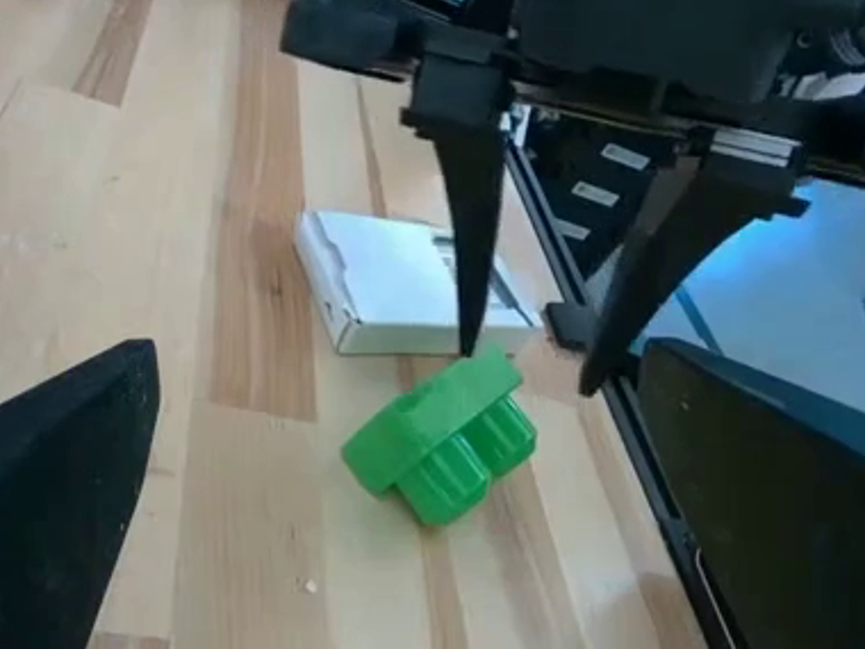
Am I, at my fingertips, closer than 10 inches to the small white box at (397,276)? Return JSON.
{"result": true}
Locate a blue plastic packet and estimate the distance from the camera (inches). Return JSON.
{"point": null, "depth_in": null}
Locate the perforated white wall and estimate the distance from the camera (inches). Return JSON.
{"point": null, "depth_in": null}
